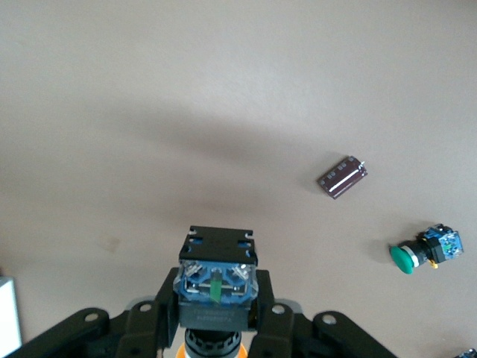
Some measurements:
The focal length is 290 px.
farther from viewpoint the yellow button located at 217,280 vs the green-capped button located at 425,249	green-capped button
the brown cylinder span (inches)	2
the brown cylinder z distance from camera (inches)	13
